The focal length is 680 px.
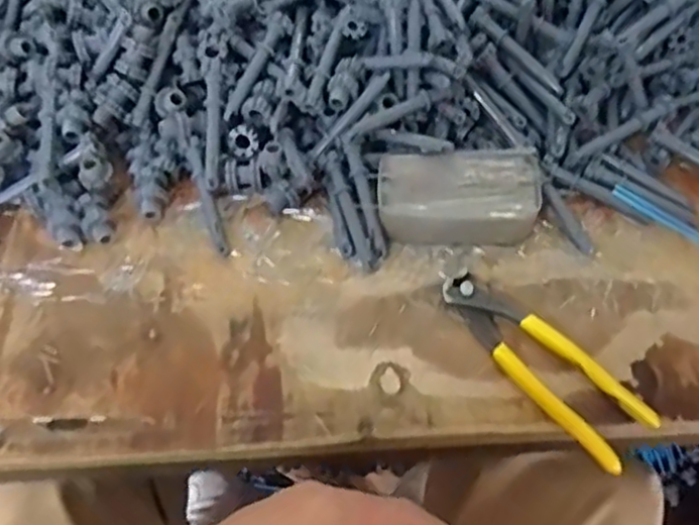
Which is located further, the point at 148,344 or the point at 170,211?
the point at 170,211

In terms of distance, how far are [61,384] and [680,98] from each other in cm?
52.8

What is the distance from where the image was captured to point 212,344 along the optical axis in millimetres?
481

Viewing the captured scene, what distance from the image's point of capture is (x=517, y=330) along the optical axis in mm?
474

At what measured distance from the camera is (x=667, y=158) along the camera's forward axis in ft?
1.707

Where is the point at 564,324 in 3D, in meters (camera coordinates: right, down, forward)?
(0.155, 0.045, 0.476)

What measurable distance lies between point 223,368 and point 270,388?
3.6 cm

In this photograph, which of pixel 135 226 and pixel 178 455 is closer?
pixel 178 455

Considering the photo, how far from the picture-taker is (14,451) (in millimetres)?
454

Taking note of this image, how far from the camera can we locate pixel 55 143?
21.10 inches

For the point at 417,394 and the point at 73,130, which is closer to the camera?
the point at 417,394

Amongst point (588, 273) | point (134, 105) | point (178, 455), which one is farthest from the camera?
point (134, 105)

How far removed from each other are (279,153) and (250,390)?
0.177 metres

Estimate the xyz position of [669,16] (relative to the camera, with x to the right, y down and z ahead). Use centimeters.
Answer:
(25.7, -19.8, 52.4)

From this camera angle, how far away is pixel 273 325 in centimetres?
48.5

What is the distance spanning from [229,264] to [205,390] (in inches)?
3.78

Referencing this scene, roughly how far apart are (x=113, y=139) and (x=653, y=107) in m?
0.431

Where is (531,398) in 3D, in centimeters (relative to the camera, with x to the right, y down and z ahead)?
(12.2, 9.1, 44.6)

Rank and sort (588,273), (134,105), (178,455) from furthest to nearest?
(134,105), (588,273), (178,455)

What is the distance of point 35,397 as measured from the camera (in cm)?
47.0

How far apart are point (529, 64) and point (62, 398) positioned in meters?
0.423

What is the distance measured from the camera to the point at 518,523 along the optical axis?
20.16 inches

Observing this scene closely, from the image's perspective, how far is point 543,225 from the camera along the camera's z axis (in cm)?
51.7
